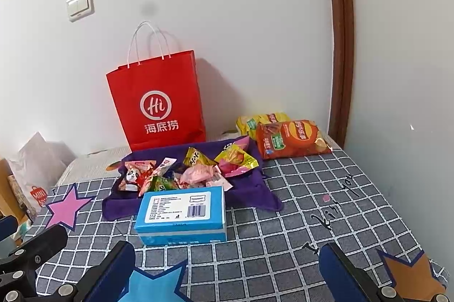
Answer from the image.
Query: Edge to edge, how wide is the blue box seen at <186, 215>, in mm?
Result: 98
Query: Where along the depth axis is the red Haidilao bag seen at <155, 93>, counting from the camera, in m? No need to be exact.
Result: 0.51
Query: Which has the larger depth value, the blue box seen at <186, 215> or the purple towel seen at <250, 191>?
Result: purple towel
